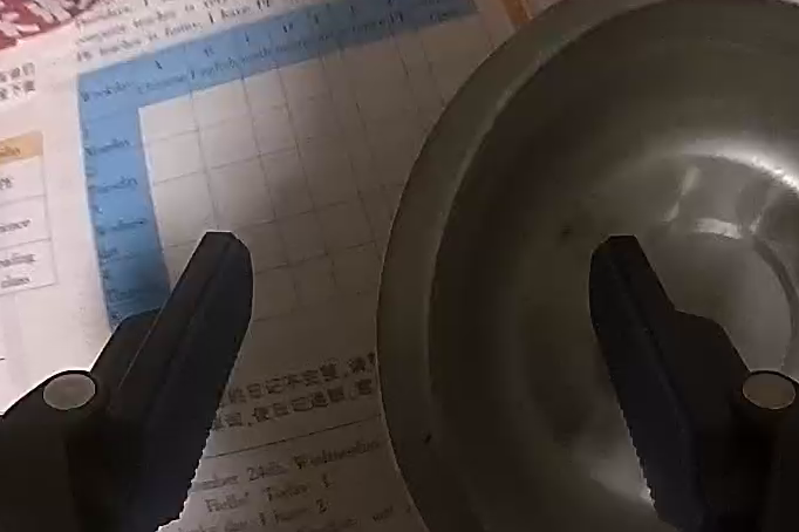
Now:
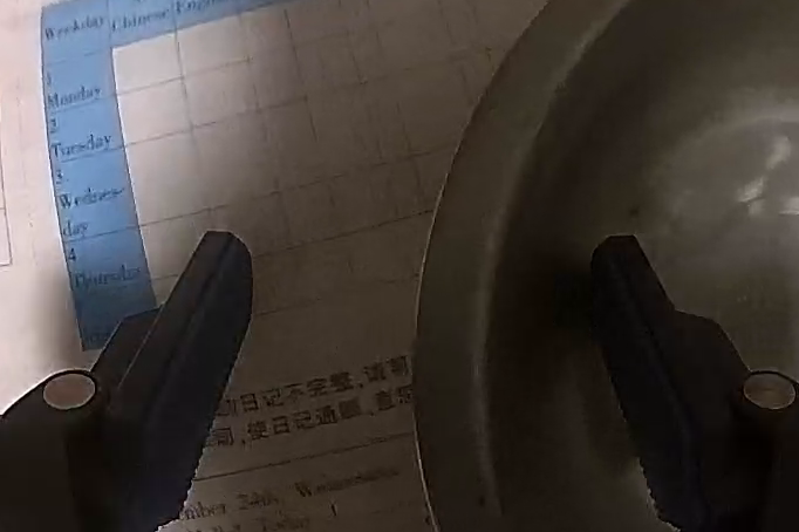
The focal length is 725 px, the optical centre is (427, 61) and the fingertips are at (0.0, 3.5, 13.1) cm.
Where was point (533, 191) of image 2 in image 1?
[466, 220]
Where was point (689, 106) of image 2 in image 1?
[610, 144]
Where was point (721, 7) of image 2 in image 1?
[633, 63]
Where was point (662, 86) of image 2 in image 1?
[585, 128]
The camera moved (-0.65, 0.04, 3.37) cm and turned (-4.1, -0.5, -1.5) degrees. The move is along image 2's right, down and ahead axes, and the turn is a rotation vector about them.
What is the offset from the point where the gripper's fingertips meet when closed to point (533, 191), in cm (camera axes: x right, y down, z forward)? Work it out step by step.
In image 1: (466, 220)
Lens distortion: small
With the camera's turn undone = (466, 220) rotated by (4.1, 0.5, 1.5) degrees = (468, 167)
Shift in x = 468 − 533 = -65 px
Pixels from centre = 468 − 427 = 41 px
Depth = (focal length × move right − pixels from centre × move ahead) ÷ shift = (725 × (-0.65) − 41 × 3.37) ÷ (-65) = (-471.25 − 138.17) ÷ (-65) = -609.42 ÷ (-65) = 9.4 cm
Right of the camera = (x − centre x) × depth ÷ focal length = (533 − 427) × 9.4 ÷ 725 = 1.4 cm
Down from the camera = (y − centre y) × depth ÷ focal length = (191 − 61) × 9.4 ÷ 725 = 1.7 cm
Offset = (right, down, depth) − fingertips = (1.4, 1.7, 9.4) − (0.0, 3.5, 13.1) = (1.4, -1.8, -3.7) cm
Between the fingers? no
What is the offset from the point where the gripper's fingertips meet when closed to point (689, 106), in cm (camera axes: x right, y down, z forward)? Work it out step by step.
In image 1: (610, 144)
Lens distortion: too large to triangulate
Depth by eye ≈ 12.7 cm
Right of the camera ≈ 4.8 cm
Down from the camera ≈ 0.8 cm
Offset = (right, down, depth) − fingertips = (4.8, 0.8, 12.7) − (0.0, 3.5, 13.1) = (4.8, -2.7, -0.4) cm
Between the fingers? no
